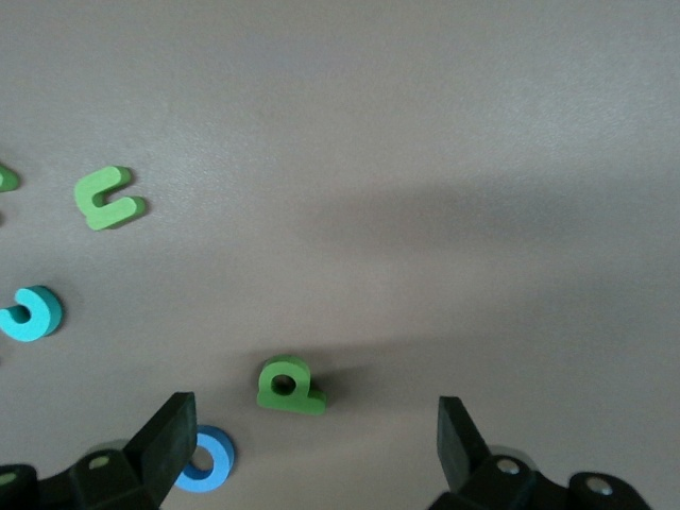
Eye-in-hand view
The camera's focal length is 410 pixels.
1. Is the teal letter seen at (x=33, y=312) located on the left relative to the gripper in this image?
Yes.
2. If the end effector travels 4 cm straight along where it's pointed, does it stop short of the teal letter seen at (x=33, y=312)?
No.
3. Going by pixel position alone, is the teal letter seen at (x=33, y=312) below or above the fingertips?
Above.
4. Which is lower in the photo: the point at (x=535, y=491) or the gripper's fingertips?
The point at (x=535, y=491).
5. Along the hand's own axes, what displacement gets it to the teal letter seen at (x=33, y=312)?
Left: 13.1 cm; up: 3.6 cm; forward: 2.4 cm.
